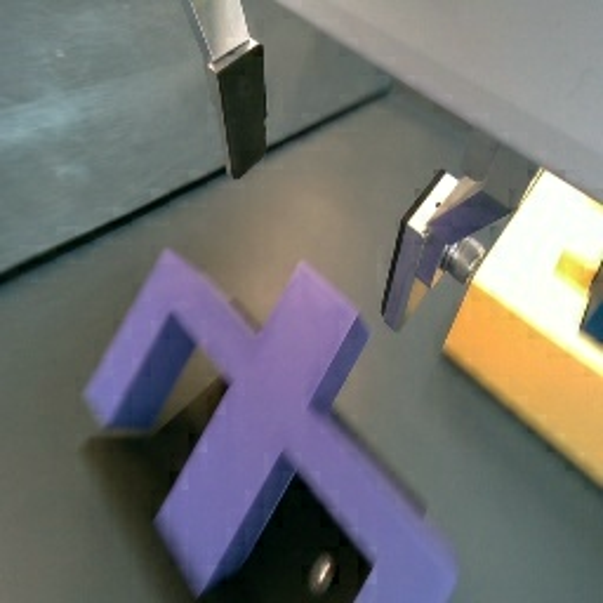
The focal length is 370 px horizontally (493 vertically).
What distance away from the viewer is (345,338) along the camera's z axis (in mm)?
140

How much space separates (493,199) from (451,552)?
156 mm

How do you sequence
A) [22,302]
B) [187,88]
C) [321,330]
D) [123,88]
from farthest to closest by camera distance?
[187,88]
[123,88]
[22,302]
[321,330]

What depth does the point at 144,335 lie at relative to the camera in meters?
0.172

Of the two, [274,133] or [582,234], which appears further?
[274,133]

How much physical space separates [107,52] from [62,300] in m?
0.161

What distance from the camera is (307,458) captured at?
0.135 meters

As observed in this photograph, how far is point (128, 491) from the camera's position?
0.497ft

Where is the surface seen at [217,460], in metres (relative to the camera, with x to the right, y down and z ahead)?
(-0.031, 0.048, 0.147)

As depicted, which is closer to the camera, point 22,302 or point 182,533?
point 182,533

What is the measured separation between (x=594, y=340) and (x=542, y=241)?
0.238ft

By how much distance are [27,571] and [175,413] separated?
8.2cm

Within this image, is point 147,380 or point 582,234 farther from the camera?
point 582,234

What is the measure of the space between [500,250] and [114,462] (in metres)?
0.248

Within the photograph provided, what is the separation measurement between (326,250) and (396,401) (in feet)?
0.385

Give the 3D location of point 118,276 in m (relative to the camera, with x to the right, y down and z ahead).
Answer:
(-0.128, -0.013, 0.267)

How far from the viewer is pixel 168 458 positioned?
0.191 meters

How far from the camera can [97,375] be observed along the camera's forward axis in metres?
0.178

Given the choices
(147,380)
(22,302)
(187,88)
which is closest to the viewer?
(147,380)

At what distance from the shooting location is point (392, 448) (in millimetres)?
217

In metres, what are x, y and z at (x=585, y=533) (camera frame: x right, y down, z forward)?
(0.161, 0.097, 0.203)

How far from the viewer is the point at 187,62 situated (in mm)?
341

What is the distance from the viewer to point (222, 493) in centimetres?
14.3
